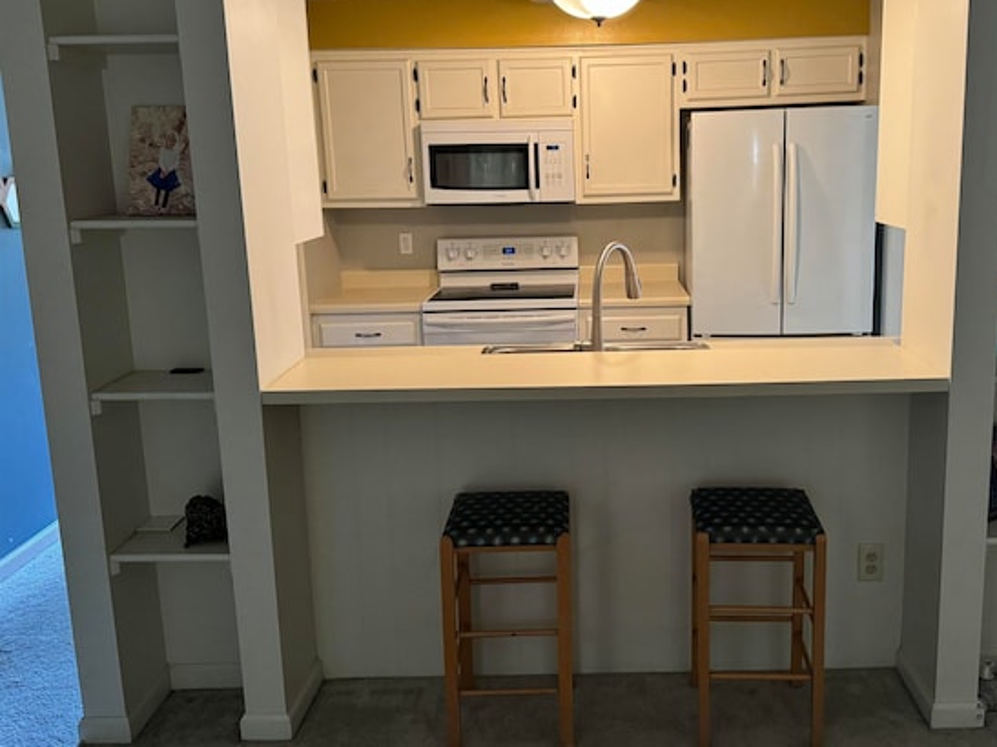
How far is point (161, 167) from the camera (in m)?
2.275
